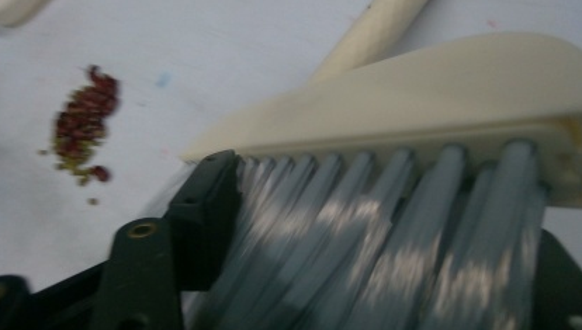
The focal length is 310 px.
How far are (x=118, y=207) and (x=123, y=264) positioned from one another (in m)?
0.145

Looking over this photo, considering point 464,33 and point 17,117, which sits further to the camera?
point 17,117

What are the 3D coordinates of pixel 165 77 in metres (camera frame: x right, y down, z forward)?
(-0.091, -0.063, 0.220)

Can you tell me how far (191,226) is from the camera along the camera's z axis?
0.075 meters

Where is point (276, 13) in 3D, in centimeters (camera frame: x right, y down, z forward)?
(-1.0, -10.6, 21.2)

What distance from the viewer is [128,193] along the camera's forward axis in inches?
7.43

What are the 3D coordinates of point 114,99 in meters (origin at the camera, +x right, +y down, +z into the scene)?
(-0.132, -0.050, 0.227)

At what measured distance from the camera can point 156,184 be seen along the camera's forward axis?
185 mm

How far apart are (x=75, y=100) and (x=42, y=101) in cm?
4.0

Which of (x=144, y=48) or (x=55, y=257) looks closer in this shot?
(x=55, y=257)

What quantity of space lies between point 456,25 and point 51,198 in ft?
0.908

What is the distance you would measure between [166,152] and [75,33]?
0.190 meters

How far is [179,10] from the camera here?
24.7cm

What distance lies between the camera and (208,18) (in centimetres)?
23.2

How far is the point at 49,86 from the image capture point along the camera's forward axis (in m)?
0.260

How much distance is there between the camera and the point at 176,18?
24.4 centimetres

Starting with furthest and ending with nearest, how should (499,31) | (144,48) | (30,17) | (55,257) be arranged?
(30,17), (144,48), (55,257), (499,31)

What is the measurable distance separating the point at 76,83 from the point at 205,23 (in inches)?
4.78

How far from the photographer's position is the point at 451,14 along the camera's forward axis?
0.171 meters

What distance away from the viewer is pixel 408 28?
0.175 m

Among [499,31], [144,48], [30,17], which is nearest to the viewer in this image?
[499,31]

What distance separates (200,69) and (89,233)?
0.128 meters

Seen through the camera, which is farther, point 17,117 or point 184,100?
point 17,117
